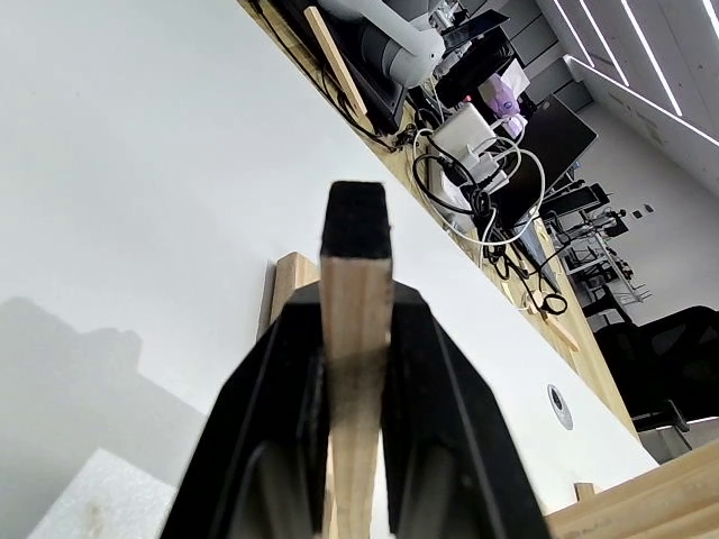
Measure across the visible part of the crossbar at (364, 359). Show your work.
Actual size ≈ 1.2 cm
Endpoints: (325, 359), (387, 359)
Size in pixels = 387 - 325 = 62 px
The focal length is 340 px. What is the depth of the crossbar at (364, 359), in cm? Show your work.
Depth = focal length × actual size / size in pixels = 340 × 1.2 / 62 = 6.6 cm
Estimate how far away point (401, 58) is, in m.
0.48
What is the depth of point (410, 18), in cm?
47.7
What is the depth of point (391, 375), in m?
0.07
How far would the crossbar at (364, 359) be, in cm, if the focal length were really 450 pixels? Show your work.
Depth = focal length × actual size / size in pixels = 450 × 1.2 / 62 = 8.7 cm
